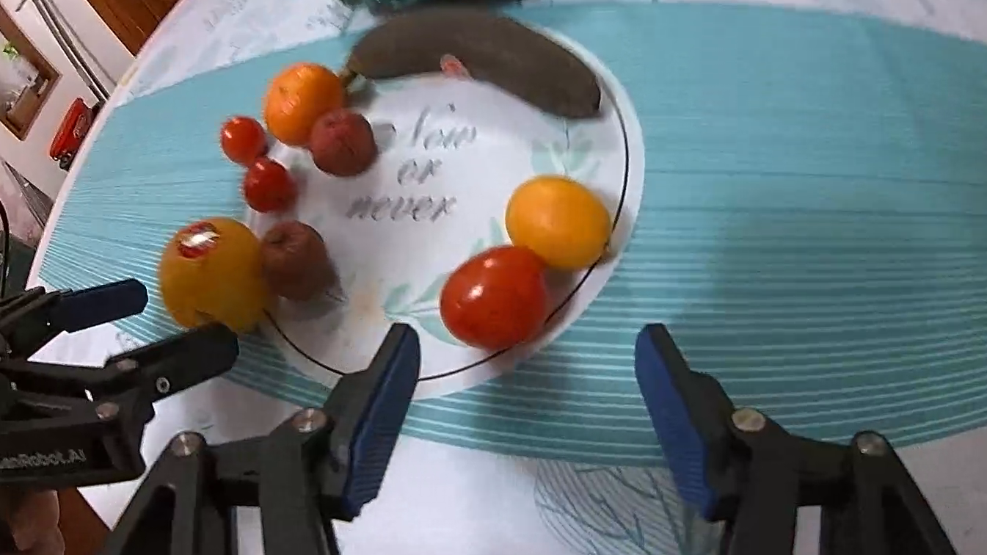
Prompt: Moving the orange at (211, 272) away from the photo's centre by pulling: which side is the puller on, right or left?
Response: Left.

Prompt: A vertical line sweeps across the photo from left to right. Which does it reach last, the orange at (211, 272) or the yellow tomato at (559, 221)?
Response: The yellow tomato.

